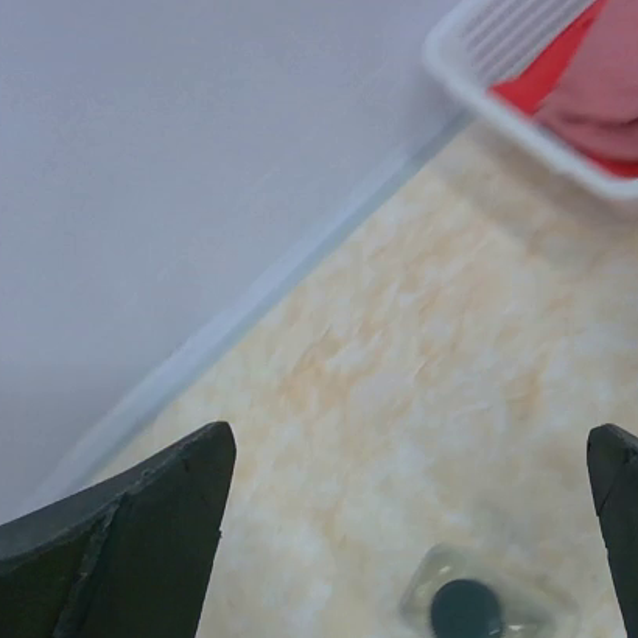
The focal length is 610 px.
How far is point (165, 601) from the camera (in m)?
0.110
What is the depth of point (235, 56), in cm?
46.1
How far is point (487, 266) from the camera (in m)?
0.550
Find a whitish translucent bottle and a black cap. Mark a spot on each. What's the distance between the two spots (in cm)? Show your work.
Whitish translucent bottle: pixel (501, 629), depth ≈ 27.8 cm
Black cap: pixel (467, 621), depth ≈ 28.1 cm
Offset in the image plane ≈ 1.6 cm
Depth offset = 28.1 − 27.8 = 0.3 cm
Straight-line distance = √(offset in the image plane² + depth offset²) = √(1.6² + 0.3²) = 1.6 cm
